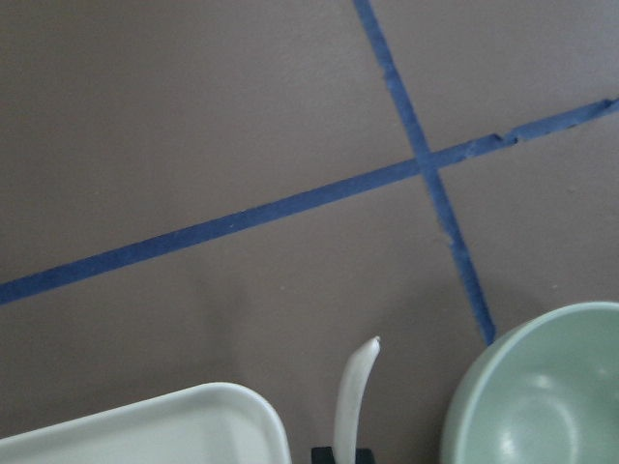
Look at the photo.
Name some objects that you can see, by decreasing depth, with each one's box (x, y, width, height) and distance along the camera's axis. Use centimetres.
1. light green bowl: [441, 303, 178, 161]; 23.4 cm
2. white tray: [0, 383, 291, 81]; 21.6 cm

